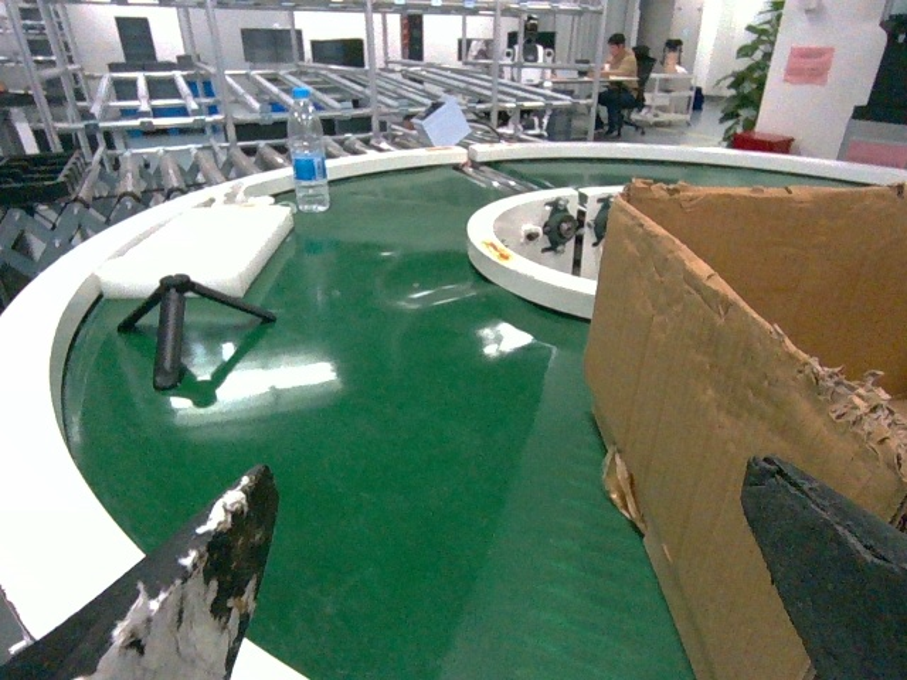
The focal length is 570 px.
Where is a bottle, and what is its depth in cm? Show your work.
Location: (303, 126)
Endpoints: (300, 87), (312, 211)
Span in the image = √((312 − 300)² + (211 − 87)²) = 125 px
Physical span ≈ 22.1 cm
Distance = focal length × physical span ÷ span in the image = 570 × 22.1 ÷ 125 = 100.8 cm
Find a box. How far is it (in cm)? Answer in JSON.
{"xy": [675, 376], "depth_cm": 30.9}
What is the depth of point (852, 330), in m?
0.490
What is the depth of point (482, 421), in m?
0.495
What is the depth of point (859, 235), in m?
0.450
